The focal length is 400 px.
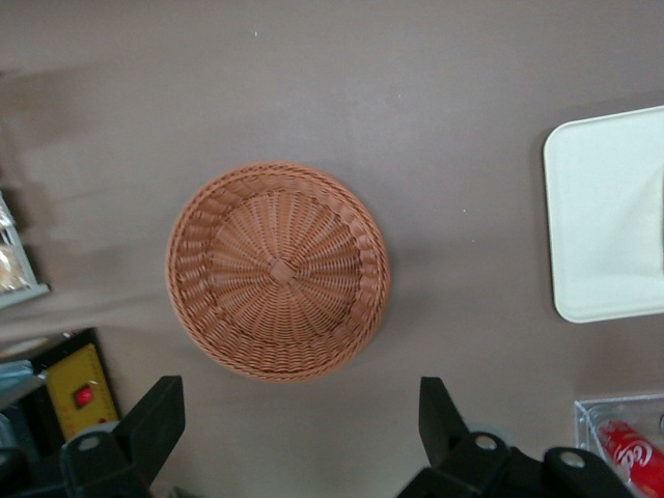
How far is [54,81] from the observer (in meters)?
0.549

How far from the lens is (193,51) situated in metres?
0.526

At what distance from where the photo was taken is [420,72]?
508mm

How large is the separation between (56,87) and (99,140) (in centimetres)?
8.8

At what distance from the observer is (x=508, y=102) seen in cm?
50.6

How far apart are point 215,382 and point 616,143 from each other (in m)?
0.646

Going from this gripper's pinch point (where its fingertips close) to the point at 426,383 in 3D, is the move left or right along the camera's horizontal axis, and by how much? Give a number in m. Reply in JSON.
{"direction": "right", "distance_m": 0.044}

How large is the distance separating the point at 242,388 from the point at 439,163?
0.438 meters

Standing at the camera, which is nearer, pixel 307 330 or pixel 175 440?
pixel 175 440

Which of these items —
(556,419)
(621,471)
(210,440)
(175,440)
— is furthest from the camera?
(210,440)

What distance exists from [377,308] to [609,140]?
1.186ft

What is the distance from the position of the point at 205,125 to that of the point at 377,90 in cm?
23.3

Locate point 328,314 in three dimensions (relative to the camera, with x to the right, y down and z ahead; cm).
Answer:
(-0.9, 8.5, 56.4)

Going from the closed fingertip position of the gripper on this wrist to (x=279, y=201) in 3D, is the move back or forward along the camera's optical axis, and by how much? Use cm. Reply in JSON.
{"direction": "forward", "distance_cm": 37.9}

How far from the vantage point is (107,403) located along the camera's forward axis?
0.612 meters

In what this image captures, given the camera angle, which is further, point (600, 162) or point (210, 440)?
point (210, 440)

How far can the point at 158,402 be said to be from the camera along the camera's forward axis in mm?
127

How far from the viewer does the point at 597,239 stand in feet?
1.734

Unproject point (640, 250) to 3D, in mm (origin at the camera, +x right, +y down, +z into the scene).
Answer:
(403, -5, 527)

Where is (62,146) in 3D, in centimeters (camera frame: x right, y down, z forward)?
(-38.5, -15.2, 56.6)

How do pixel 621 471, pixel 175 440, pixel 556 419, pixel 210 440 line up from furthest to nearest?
pixel 210 440
pixel 556 419
pixel 621 471
pixel 175 440

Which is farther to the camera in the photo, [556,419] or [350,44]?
[556,419]

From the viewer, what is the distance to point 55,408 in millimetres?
517

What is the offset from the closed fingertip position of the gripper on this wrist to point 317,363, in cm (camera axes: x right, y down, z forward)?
(-1.1, 9.5, 38.0)

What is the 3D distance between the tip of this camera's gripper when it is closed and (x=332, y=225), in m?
0.388

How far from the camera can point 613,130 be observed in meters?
0.501

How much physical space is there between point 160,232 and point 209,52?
0.837ft
